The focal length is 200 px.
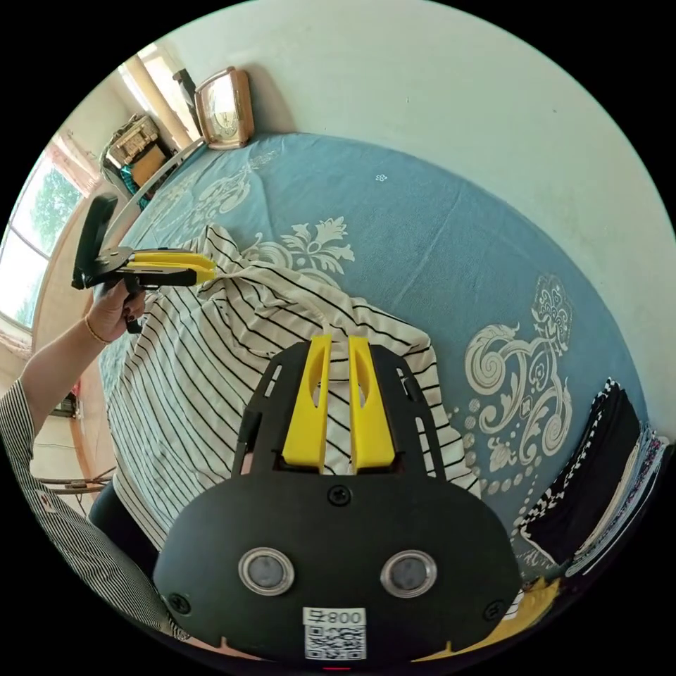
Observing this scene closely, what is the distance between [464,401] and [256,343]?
0.297m

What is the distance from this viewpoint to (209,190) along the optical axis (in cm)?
42.7

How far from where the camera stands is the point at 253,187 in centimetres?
37.5

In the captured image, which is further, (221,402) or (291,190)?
(291,190)

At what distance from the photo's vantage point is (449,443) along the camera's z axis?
199mm

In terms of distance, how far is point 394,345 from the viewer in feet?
0.783

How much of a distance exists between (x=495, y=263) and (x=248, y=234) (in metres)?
0.452

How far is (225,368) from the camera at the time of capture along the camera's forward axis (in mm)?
270

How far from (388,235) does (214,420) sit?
39.5 centimetres

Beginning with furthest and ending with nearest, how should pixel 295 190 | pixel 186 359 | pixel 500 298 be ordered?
pixel 295 190 → pixel 186 359 → pixel 500 298

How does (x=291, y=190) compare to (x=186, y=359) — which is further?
(x=291, y=190)

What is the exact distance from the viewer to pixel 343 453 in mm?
219

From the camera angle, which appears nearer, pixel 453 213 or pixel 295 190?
pixel 453 213

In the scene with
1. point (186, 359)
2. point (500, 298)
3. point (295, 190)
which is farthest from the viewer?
point (295, 190)

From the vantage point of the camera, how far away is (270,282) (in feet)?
0.954

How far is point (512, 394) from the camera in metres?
0.211

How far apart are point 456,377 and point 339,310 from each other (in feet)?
0.587

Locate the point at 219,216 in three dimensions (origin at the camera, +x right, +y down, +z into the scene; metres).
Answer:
(-0.298, -0.315, 0.372)

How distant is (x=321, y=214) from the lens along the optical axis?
0.315 metres

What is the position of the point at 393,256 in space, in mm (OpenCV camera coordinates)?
(79, -134, 277)

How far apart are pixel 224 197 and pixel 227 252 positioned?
0.249 m

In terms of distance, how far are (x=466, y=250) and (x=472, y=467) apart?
0.322 metres

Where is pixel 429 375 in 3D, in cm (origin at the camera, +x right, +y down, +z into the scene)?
(10.8, 3.7, 22.7)
